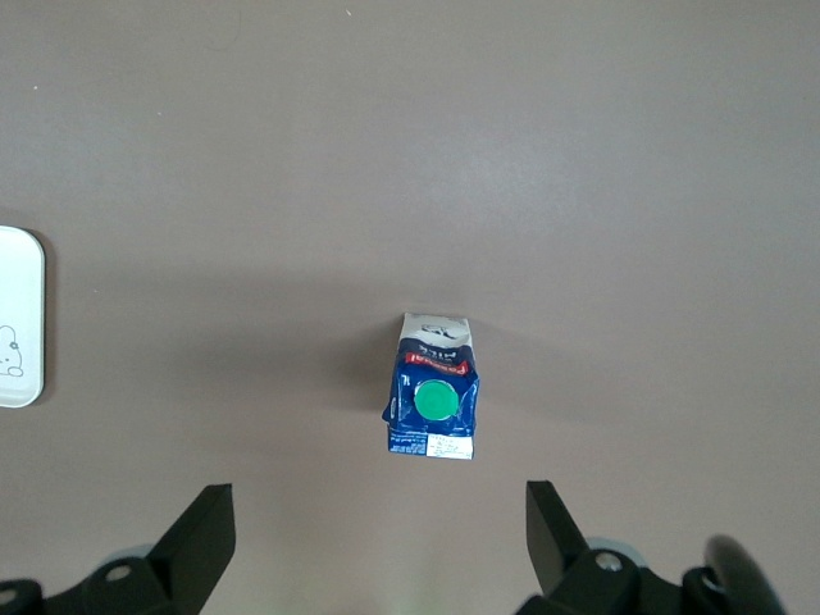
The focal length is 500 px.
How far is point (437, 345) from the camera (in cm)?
48.1
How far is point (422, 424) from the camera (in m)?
0.402
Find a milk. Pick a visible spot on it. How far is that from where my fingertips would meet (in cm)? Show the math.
Where the fingertips would meet: pixel (380, 490), depth ≈ 16.4 cm
Milk: pixel (433, 405), depth ≈ 39.6 cm
Forward = object depth - fingertip depth = 39.6 - 16.4 = 23.2 cm
Right of the fingertips ≈ 2.7 cm
Down from the fingertips ≈ 1.7 cm
Straight-line distance = sqrt(forward^2 + right^2 + down^2) = sqrt(23.2^2 + 2.7^2 + 1.7^2) = 23.4 cm
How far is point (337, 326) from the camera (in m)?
0.595
